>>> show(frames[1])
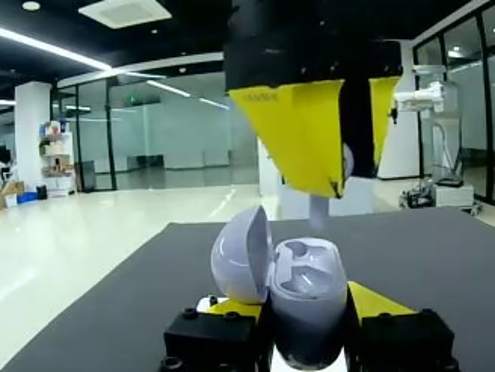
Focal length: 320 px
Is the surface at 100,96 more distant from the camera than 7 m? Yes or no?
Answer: no
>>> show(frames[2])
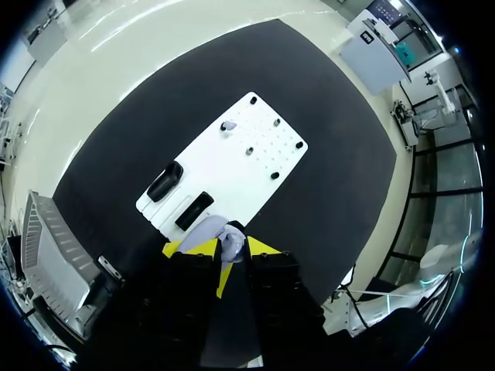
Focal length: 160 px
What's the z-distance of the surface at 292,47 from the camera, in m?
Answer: 0.34 m
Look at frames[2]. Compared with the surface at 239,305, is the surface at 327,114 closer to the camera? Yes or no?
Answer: no
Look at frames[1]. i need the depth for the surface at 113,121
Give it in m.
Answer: 5.17 m
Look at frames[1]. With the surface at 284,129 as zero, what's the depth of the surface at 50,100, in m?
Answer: 5.22 m
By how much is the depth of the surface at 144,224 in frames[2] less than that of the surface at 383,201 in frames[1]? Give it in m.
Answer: 2.97 m
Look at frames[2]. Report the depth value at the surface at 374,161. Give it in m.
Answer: 0.35 m
